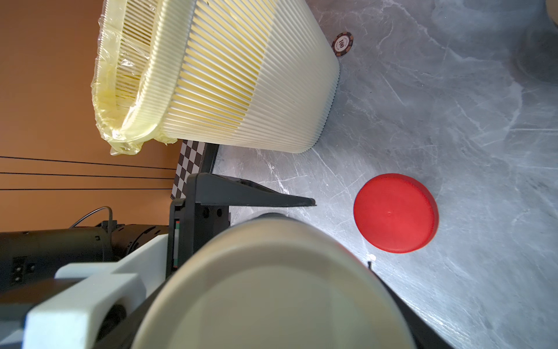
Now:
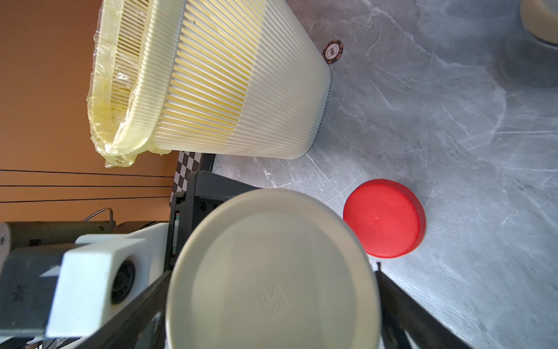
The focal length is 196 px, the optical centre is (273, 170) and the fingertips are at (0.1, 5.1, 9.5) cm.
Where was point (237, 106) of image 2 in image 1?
[247, 95]
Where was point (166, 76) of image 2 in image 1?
[177, 59]
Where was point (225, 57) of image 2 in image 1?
[237, 42]
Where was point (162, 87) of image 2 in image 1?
[174, 71]
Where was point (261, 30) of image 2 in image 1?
[274, 16]
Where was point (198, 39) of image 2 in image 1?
[210, 22]
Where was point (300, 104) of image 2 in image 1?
[309, 96]
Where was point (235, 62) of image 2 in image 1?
[247, 49]
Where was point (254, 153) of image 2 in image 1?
[259, 145]
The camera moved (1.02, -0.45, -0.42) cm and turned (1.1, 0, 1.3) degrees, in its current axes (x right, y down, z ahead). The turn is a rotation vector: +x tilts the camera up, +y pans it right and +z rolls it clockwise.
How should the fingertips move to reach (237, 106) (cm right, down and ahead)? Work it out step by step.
Same point in image 1: (247, 95)
Lens distortion: small
With the camera's turn undone = (247, 95) rotated by (-1.1, 0, -1.3) degrees = (246, 100)
Parallax in x = 246 − 237 = 9 px, too small to triangulate
Depth by eye ≈ 21.6 cm
Right of the camera ≈ -3.9 cm
Down from the camera ≈ -6.5 cm
From the fingertips = (right, down, depth) − fingertips = (-3.9, -6.5, 21.6) − (0.1, 5.1, 9.5) = (-4.0, -11.6, 12.1) cm
Between the fingers? no
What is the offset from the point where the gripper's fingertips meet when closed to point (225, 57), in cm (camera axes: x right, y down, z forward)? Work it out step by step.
Same point in image 1: (237, 42)
Lens distortion: small
With the camera's turn undone = (237, 42) rotated by (-1.1, 0, -1.3) degrees = (235, 48)
Parallax in x = 235 − 225 = 10 px
Pixels from centre = 235 − 273 = -38 px
Depth = (focal length × move right − pixels from centre × move ahead) / parallax = (196 × 1.02 − (-38) × (-0.42)) / 10 = (199.92 − 15.96) / 10 = 183.96 / 10 = 18.4 cm
Right of the camera ≈ -4.5 cm
Down from the camera ≈ -9.9 cm
From the fingertips = (right, down, depth) − fingertips = (-4.5, -9.9, 18.4) − (0.1, 5.1, 9.5) = (-4.6, -15.0, 8.9) cm
Between the fingers? no
